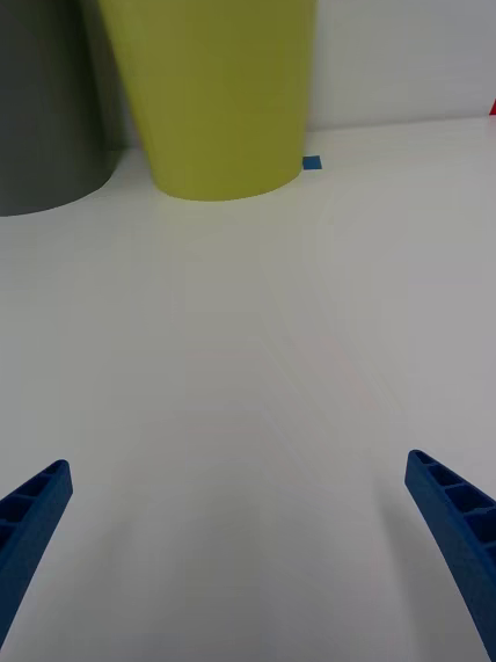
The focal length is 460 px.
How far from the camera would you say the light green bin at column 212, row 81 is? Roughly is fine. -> ~359 millimetres
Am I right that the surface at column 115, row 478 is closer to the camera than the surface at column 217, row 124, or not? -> yes
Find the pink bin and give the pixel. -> no pink bin visible
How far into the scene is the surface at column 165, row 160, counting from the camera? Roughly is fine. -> ~421 millimetres
